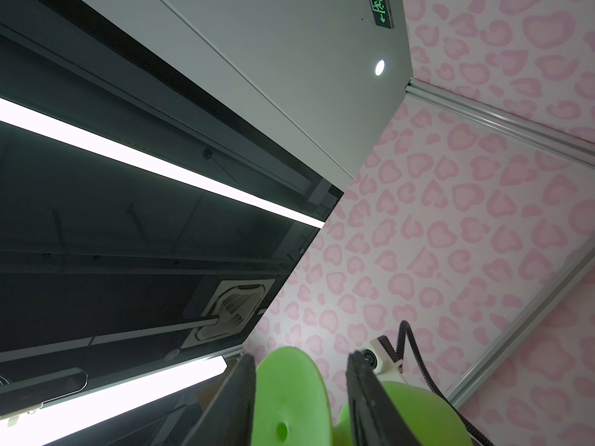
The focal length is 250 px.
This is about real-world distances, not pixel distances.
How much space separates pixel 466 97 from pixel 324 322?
2.406ft

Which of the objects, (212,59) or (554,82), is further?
(212,59)

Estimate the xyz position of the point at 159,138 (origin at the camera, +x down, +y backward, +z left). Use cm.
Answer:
(-66.4, -211.0, 116.3)

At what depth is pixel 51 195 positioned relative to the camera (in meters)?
1.88

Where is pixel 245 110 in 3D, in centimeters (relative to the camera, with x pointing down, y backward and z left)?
(-71.6, -169.7, 34.8)

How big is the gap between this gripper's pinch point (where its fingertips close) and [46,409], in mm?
681

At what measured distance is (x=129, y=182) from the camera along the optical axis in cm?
220.0

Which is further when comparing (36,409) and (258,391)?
(36,409)

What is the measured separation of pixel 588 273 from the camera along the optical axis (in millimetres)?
524

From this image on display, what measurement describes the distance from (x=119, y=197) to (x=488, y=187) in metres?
2.59

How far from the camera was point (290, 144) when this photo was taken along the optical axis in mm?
2131

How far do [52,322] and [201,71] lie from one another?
2.31 m

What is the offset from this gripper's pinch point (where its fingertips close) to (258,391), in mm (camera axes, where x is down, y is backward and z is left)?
(46, -58, 23)

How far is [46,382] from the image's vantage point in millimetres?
429

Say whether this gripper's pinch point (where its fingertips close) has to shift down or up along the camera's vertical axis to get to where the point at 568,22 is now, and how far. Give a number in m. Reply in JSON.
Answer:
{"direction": "up", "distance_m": 0.339}

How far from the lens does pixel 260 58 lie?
61.63 inches

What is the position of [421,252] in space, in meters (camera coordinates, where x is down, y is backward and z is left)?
(0.078, -0.700, -0.350)

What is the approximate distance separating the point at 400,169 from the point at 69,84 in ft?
6.74

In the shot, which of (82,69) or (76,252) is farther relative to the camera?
(76,252)

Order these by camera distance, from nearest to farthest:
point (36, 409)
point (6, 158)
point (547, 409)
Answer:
1. point (36, 409)
2. point (547, 409)
3. point (6, 158)

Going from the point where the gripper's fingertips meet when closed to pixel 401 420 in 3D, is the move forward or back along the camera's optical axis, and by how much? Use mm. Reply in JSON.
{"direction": "back", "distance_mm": 32}

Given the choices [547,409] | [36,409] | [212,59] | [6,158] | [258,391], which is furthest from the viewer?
[6,158]

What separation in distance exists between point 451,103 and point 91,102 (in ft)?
7.02

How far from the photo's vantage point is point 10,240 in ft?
6.09

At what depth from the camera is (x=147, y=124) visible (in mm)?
1986

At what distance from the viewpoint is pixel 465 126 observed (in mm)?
683

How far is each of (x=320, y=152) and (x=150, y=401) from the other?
86.43 inches
